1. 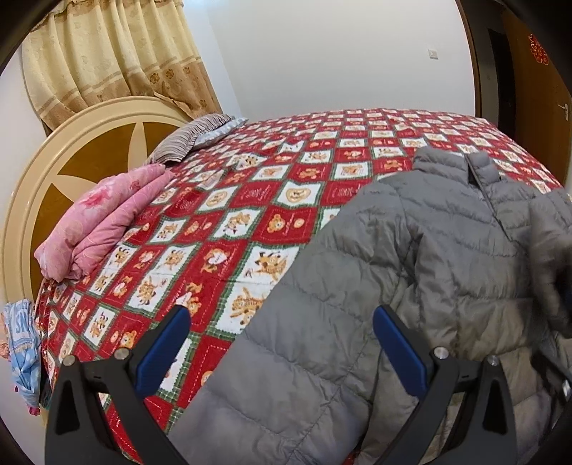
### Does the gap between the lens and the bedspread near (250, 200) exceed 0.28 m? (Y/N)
Y.

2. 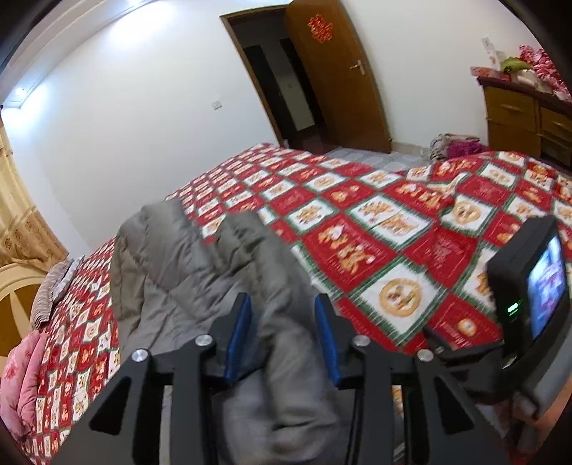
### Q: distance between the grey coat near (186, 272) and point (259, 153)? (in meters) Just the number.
0.985

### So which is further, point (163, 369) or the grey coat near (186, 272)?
grey coat near (186, 272)

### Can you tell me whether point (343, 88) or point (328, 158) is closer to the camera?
point (328, 158)

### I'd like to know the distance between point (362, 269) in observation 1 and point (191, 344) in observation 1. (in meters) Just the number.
0.214

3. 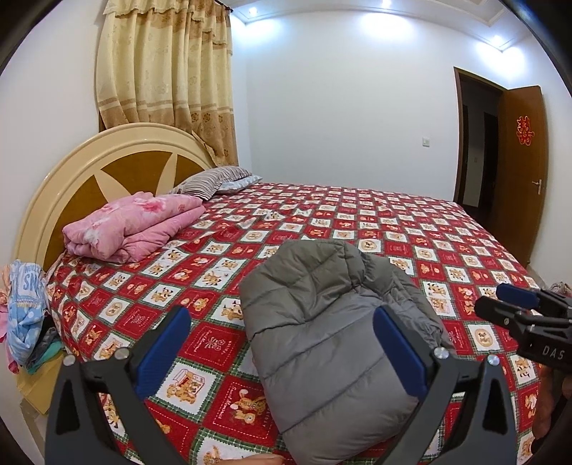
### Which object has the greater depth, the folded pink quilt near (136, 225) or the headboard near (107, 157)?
headboard

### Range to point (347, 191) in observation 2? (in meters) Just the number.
0.446

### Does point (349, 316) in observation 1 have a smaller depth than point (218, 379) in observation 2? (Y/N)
N.

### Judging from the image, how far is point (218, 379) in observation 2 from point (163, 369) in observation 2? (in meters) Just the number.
0.021

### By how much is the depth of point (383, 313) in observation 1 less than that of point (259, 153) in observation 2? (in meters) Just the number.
0.940

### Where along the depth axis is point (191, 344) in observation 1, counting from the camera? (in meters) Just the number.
0.225

